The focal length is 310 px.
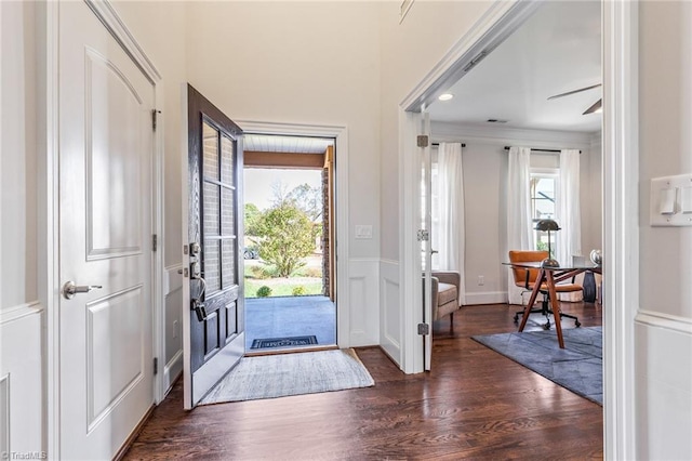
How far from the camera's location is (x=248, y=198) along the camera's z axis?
6.38 metres

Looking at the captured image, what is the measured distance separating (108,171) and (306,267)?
5149 millimetres

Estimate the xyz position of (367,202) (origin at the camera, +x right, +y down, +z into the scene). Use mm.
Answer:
(208, -272, 3045)

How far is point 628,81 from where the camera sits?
2.65 feet

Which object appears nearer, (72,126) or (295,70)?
(72,126)

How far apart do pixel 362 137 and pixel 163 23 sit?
5.87 ft

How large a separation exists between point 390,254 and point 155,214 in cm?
184

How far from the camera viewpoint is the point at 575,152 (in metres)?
4.98

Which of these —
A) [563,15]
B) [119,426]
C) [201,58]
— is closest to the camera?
[119,426]

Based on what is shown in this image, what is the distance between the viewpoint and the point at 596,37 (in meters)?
2.60

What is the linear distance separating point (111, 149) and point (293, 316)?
3273 millimetres

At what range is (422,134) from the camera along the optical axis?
2.50 m

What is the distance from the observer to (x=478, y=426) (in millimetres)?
1764

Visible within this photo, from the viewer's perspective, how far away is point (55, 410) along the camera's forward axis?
113cm

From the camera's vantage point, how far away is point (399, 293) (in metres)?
2.52

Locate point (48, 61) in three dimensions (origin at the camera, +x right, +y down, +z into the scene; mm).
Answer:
(-1066, -606, 1105)

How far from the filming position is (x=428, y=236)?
2465mm

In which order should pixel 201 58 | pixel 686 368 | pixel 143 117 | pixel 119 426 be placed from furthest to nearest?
pixel 201 58 → pixel 143 117 → pixel 119 426 → pixel 686 368

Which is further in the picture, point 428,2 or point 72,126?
point 428,2

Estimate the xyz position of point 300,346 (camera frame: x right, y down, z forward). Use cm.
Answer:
(-46, 116, 308)

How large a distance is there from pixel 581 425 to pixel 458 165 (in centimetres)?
360

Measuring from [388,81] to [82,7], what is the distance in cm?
220

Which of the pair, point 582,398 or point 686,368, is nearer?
point 686,368
